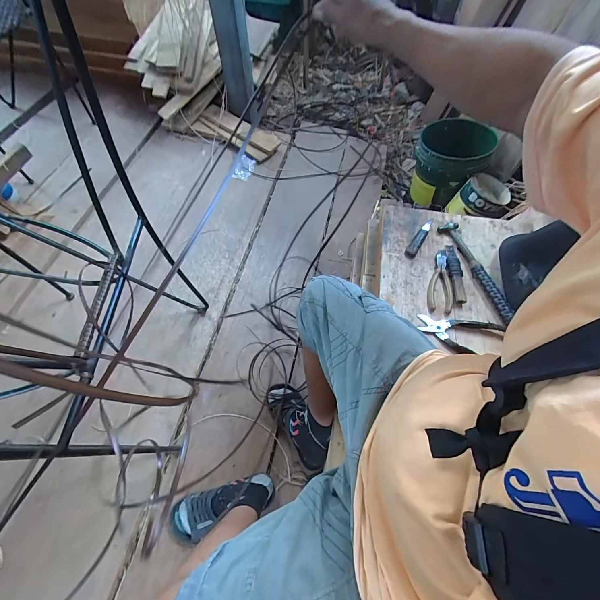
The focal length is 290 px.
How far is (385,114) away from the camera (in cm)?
194.2

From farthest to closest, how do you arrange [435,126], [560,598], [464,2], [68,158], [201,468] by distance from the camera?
[464,2]
[435,126]
[68,158]
[201,468]
[560,598]

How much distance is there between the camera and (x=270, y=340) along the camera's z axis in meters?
0.902

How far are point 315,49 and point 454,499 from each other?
2.790 meters

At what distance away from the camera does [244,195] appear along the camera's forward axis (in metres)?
1.241

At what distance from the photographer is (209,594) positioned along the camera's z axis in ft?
1.069

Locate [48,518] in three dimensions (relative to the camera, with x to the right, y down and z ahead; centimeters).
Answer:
(-58.4, 50.8, 67.3)

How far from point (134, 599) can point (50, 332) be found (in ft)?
2.450

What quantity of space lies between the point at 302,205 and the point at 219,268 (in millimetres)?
486

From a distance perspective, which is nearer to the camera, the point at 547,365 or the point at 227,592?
the point at 547,365

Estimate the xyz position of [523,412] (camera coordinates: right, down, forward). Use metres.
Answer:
(0.177, 0.089, 0.229)

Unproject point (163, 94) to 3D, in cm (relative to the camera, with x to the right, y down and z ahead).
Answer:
(-57.9, -87.2, 122.4)

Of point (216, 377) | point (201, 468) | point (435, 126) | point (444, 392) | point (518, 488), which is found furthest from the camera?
point (435, 126)

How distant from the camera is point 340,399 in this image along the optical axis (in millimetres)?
481

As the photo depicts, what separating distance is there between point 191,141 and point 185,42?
362 mm

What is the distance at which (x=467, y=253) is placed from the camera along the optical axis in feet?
2.391

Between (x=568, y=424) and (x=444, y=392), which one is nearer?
(x=568, y=424)

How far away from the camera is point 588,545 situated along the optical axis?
0.139 metres

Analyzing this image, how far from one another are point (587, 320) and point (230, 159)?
137.1 centimetres

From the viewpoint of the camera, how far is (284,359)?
0.905m

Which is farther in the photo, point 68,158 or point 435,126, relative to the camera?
point 435,126

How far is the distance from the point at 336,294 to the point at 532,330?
34.9 cm

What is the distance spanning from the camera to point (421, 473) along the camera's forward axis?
10.41 inches
